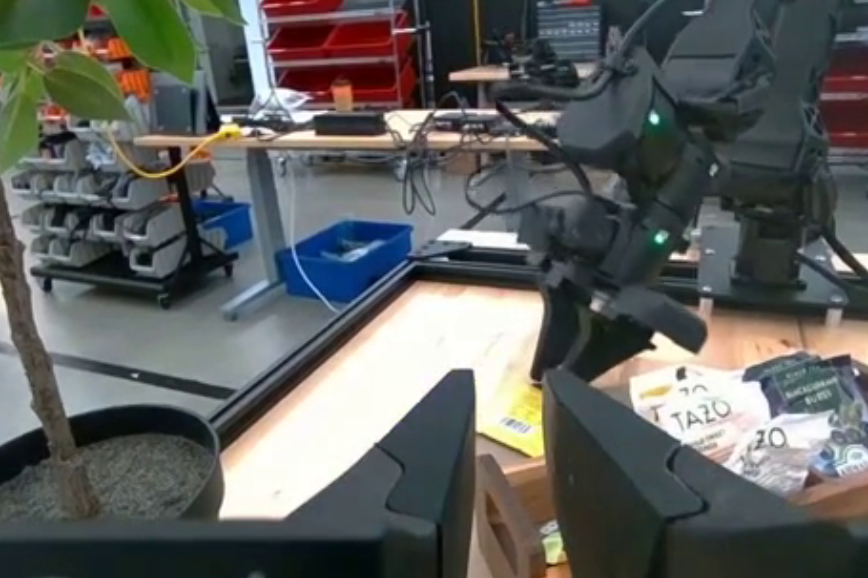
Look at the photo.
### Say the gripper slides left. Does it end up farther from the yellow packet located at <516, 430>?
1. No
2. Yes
2

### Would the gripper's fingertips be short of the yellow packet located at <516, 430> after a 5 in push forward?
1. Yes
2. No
1

